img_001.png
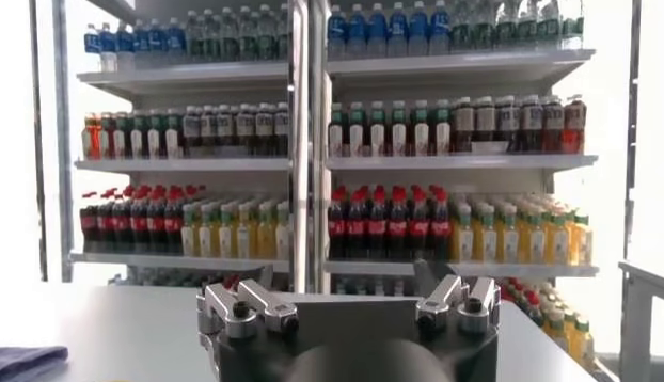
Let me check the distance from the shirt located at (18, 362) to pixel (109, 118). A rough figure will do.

114 centimeters

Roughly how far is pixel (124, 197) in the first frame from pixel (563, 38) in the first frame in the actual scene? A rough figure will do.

170 centimeters

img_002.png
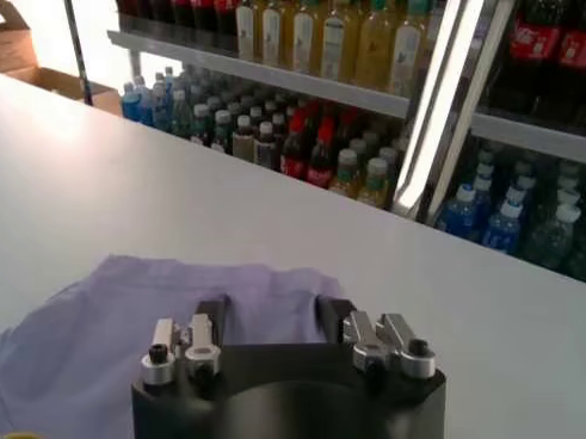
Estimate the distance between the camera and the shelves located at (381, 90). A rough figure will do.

76 centimeters

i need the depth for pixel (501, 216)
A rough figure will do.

75 centimeters

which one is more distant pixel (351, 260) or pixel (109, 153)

pixel (109, 153)

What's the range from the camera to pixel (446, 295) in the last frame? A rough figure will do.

25 centimeters

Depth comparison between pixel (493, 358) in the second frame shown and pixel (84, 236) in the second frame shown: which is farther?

pixel (84, 236) in the second frame shown

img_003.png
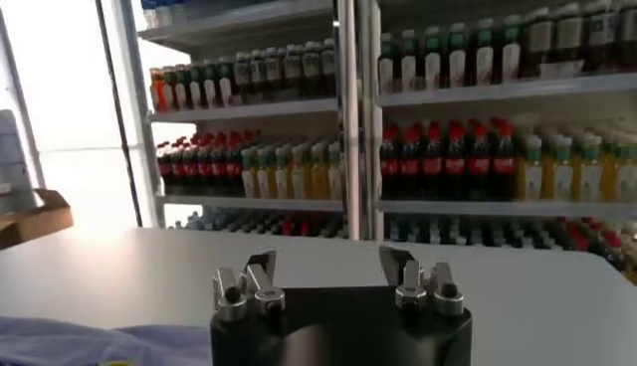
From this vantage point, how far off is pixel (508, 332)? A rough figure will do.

37 centimeters

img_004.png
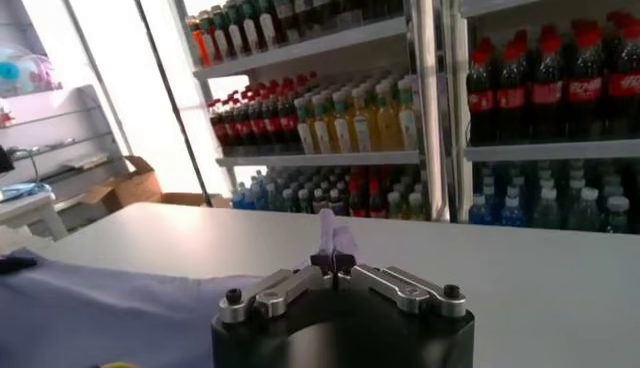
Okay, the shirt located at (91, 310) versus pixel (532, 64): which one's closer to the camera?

the shirt located at (91, 310)

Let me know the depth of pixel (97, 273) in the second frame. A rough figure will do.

23 centimeters

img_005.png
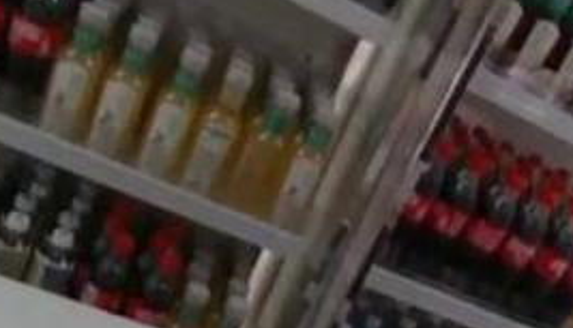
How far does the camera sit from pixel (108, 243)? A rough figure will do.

111 centimeters

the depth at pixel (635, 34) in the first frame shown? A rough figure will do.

95 centimeters

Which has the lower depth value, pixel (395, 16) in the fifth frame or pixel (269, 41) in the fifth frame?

pixel (395, 16) in the fifth frame

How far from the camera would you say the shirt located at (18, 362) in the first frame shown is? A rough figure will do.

43 centimeters

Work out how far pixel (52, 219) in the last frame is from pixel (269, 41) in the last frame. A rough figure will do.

49 centimeters

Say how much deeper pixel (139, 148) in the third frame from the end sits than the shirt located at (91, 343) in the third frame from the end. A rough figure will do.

181 centimeters

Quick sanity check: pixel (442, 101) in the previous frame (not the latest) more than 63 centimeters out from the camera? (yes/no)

yes

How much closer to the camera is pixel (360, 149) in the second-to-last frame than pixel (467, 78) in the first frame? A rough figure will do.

28 centimeters

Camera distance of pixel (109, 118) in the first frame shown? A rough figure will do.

135 centimeters

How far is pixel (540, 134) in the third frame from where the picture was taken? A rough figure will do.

103 centimeters

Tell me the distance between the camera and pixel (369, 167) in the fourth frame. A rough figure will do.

119 centimeters

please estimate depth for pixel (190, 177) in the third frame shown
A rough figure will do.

137 centimeters

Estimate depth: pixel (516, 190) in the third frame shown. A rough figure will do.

101 centimeters

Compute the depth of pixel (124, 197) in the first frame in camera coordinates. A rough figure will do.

138 centimeters

